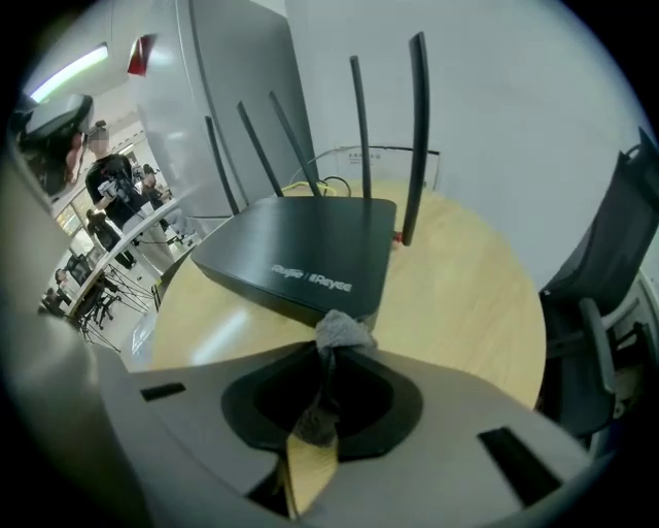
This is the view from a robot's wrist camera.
Depth estimate for the cloth at column 343, row 332, please. Measure in inches. Just the number. -> 3.8
Estimate the distance that separates pixel column 239, row 343 and the cloth at column 343, row 332. Measure in inches. Just the number. -> 4.4
distance camera pixel column 195, row 212
Measure in inches. Just the number. -> 21.4
Depth-wise, which is further back, pixel column 341, row 243 or pixel column 346, row 165? -> pixel column 346, row 165
Compare the depth of pixel column 239, row 343 and pixel column 421, row 225; which is closer to the camera? -> pixel column 239, row 343
What's the distance between pixel column 421, row 225 and pixel column 195, row 212? Measure in inches. Just the number. -> 32.4
Checking: how far is pixel column 280, row 363 from my camera right now? Measure in inches. Just the number. -> 2.7
Tell me if pixel column 359, row 175 is nearer to the camera than 8.6 in. -> No.
